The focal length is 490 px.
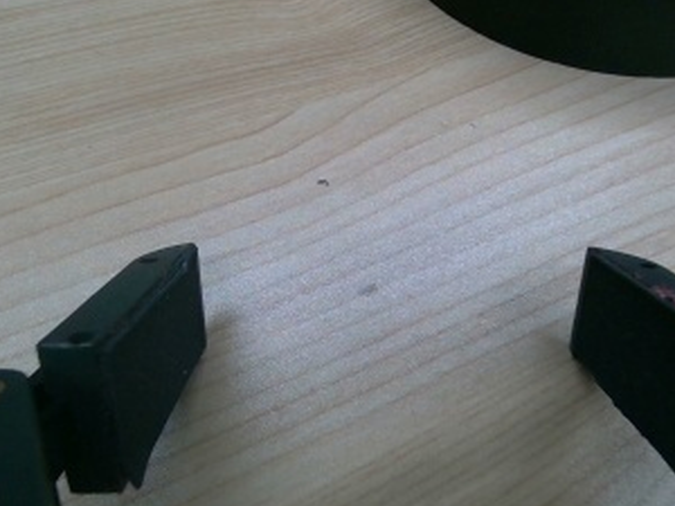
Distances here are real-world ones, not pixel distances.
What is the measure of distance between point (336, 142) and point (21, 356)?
8.6cm

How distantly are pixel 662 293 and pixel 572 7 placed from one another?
0.090 meters

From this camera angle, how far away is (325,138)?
0.128 m

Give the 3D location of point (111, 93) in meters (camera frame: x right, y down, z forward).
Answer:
(-0.063, -0.045, 0.136)

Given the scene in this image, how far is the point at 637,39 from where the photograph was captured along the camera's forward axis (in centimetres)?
12.7

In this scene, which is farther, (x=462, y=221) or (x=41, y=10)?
(x=41, y=10)

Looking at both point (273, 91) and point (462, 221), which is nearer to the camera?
point (462, 221)

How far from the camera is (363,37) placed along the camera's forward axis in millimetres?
146

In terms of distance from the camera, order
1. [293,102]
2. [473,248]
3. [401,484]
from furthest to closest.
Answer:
[293,102] > [473,248] > [401,484]

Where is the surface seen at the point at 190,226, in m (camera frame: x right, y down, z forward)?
(-0.035, -0.006, 0.115)

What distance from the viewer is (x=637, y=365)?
0.245 ft

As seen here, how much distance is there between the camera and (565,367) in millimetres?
99

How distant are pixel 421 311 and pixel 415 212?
0.083 ft

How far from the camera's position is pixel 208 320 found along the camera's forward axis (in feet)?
0.342

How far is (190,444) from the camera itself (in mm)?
93

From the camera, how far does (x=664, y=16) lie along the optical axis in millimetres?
121

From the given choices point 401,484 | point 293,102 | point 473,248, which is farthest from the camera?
point 293,102

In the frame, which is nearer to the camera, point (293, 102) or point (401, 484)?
point (401, 484)

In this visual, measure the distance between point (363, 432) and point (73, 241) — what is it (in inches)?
3.09

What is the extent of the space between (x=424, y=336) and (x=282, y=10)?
112 millimetres

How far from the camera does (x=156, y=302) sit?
0.072m

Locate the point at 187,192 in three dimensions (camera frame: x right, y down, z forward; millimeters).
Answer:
(-37, -15, 120)

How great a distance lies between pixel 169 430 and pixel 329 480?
32 mm
